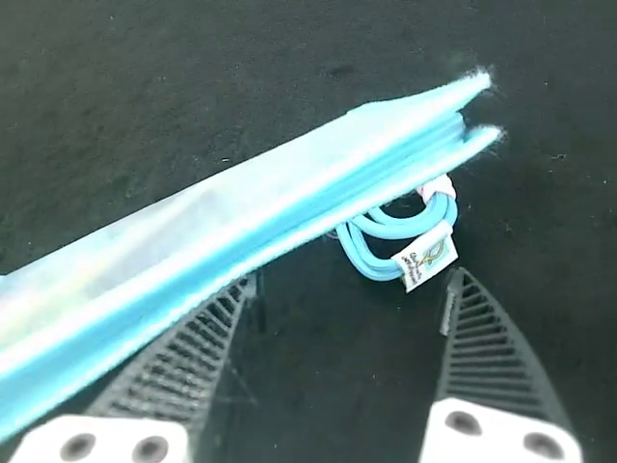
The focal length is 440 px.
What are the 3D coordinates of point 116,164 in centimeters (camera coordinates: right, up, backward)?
(-11.4, 3.8, -26.7)

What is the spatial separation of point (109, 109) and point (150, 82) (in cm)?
3.3

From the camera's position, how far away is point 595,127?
23.8cm

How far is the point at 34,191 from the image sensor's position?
0.873 feet

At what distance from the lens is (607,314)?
0.19 metres

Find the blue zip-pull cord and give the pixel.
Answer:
(407, 228)

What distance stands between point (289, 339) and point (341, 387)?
0.105 ft

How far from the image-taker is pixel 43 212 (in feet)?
0.84

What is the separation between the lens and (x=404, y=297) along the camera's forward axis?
0.679ft

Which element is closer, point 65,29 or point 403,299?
point 403,299

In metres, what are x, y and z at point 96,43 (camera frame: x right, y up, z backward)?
(-0.152, 0.135, -0.324)

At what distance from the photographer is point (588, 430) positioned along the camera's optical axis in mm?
174

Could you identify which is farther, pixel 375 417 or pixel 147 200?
pixel 147 200

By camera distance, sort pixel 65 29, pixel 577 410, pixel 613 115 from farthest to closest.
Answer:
pixel 65 29, pixel 613 115, pixel 577 410

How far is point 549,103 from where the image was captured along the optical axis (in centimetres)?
24.8

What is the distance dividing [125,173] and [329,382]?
0.17 metres

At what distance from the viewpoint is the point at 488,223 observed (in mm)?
220

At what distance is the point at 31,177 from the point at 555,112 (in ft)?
1.02
